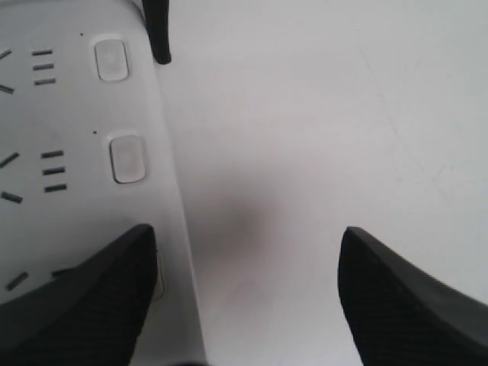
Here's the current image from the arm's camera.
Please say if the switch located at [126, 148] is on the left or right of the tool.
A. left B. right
A

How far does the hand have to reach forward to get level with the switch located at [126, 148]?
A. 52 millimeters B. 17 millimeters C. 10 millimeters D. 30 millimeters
D

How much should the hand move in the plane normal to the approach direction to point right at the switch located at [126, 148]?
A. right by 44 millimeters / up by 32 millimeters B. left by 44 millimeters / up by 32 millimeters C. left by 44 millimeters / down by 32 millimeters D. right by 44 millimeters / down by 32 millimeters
B

